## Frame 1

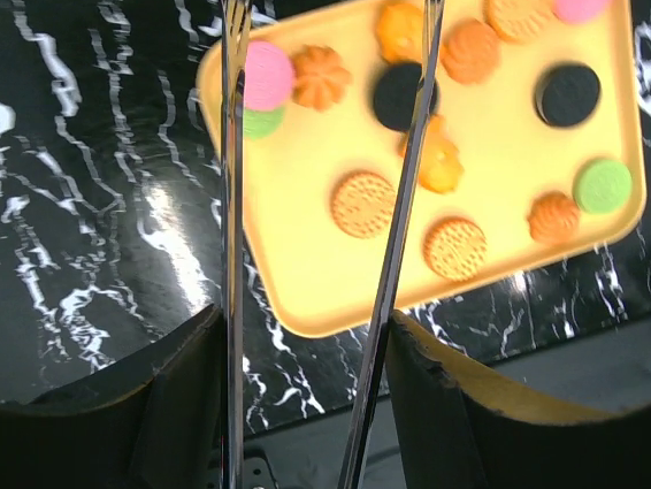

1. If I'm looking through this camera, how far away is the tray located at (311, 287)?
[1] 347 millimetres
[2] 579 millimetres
[1] 347 millimetres
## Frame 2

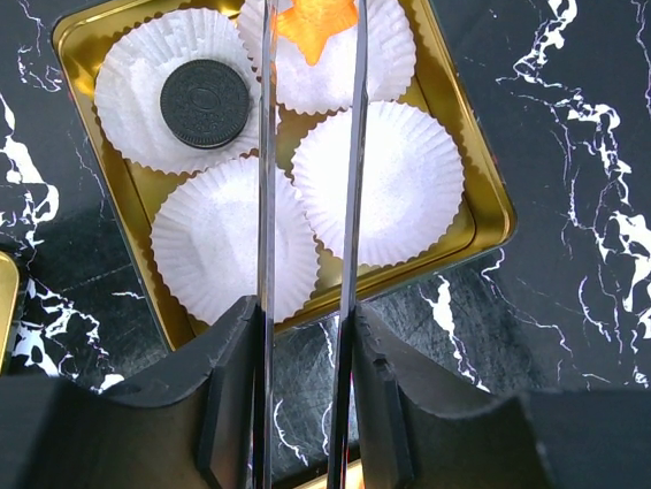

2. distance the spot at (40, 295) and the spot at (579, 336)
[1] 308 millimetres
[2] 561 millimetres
[1] 308 millimetres
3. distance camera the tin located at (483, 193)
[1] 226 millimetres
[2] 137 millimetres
[1] 226 millimetres
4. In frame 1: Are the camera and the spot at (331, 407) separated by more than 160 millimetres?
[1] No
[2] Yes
[2] Yes
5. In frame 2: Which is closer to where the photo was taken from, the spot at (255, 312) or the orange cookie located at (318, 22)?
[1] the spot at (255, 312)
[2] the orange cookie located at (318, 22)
[1] the spot at (255, 312)
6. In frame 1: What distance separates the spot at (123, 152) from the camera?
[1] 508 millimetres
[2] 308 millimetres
[2] 308 millimetres
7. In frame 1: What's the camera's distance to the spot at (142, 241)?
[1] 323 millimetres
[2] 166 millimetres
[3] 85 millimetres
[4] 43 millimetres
[1] 323 millimetres
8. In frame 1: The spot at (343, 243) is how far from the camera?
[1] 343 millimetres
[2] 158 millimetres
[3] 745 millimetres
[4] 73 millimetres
[1] 343 millimetres
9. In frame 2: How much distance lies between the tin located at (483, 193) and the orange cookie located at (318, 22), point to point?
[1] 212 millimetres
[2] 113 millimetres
[2] 113 millimetres
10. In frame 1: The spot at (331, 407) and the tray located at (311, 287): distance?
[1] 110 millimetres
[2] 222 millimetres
[1] 110 millimetres
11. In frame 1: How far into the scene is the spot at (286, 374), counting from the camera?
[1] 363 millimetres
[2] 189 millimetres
[1] 363 millimetres
